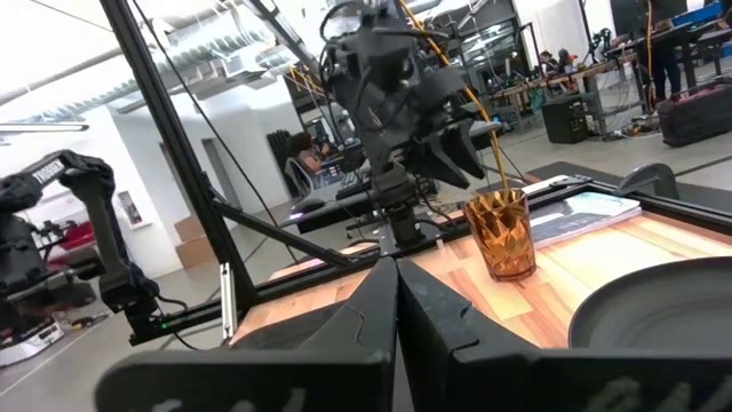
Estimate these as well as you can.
1. Where would the amber cup land, top or bottom, once the image is given a quarter-turn clockwise?
bottom
2. Turned upside down, would this picture show the amber cup on the gripper's right?
no
3. If this photo were printed on thin paper and viewed from the front, which side would the round black plate located at column 661, row 308 be on, right or left?
right
